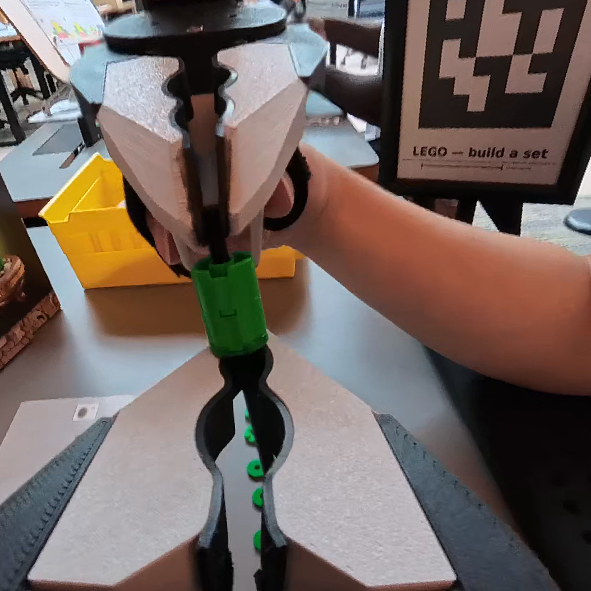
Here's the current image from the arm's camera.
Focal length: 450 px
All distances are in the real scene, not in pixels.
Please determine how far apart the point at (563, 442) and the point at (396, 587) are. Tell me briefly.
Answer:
Somewhere around 12.4 inches.
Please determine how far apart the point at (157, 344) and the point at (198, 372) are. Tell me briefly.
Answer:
Somewhere around 14.6 inches.
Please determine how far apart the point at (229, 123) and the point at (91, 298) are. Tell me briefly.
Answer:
Somewhere around 18.9 inches.
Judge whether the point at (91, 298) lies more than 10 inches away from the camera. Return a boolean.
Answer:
true
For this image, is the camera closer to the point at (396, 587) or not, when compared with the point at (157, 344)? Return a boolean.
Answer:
true
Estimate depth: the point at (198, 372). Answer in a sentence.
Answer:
I'd estimate 4.2 inches.
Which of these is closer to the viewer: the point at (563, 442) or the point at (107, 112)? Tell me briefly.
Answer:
Looks like the point at (107, 112).
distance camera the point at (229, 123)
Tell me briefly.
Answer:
Somewhere near 4.7 inches.
